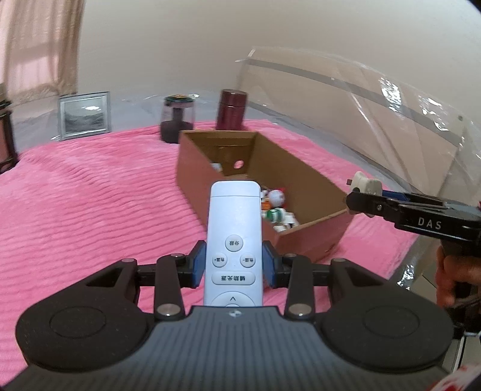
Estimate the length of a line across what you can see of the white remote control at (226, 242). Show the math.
Real size ≈ 3.7 cm
Edge pixels: (207, 242), (261, 244)
Size in pixels = √((261 − 207)² + (244 − 242)²) = 54 px
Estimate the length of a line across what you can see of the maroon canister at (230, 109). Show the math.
Real size ≈ 10.5 cm
Edge pixels: (218, 108), (244, 112)
Size in pixels = √((244 − 218)² + (112 − 108)²) = 26 px
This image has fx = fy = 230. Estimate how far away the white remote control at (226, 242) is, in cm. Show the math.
Distance from the camera = focal length × real size ÷ size in pixels = 230 × 3.7 ÷ 54 = 15.8 cm
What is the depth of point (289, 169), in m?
0.509
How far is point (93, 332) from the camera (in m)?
0.042
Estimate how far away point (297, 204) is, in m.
0.498
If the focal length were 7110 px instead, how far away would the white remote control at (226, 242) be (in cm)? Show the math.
Distance from the camera = focal length × real size ÷ size in pixels = 7110 × 3.7 ÷ 54 = 487.2 cm
